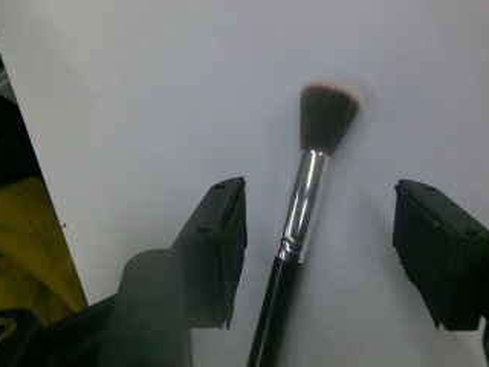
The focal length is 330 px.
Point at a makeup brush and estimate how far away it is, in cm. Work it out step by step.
Position in the image: (329, 101)
Endpoints: (281, 343), (333, 85)
Apparent span = sqrt((333 - 281)^2 + (343 - 85)^2) = 263 px
Physical span ≈ 11.2 cm
Distance = focal length * physical span / apparent span = 330 * 11.2 / 263 = 14.1 cm
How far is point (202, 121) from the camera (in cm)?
17.1
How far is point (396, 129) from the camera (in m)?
0.148
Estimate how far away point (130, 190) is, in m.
0.175
